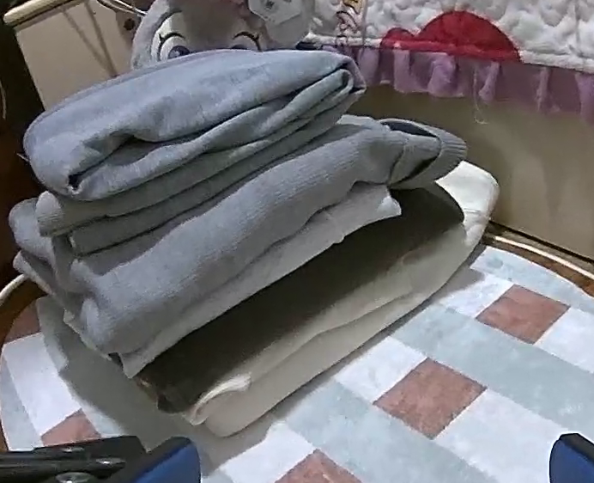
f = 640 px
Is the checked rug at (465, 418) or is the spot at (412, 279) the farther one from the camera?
Of the checked rug at (465, 418) and the spot at (412, 279), the one sitting further away is the spot at (412, 279).
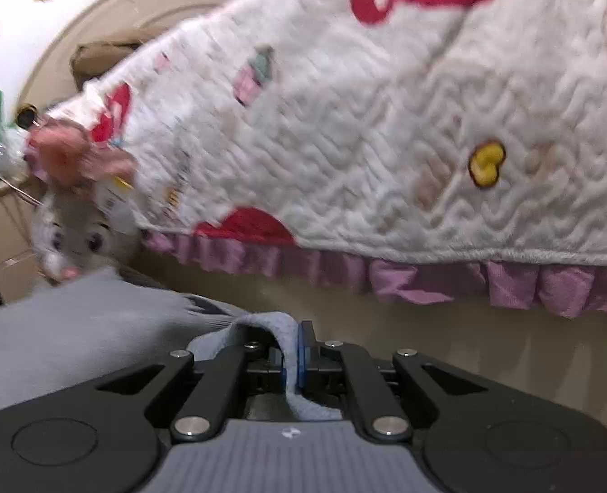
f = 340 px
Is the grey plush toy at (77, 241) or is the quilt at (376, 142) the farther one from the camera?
Of the grey plush toy at (77, 241) and the quilt at (376, 142), the one sitting further away is the grey plush toy.
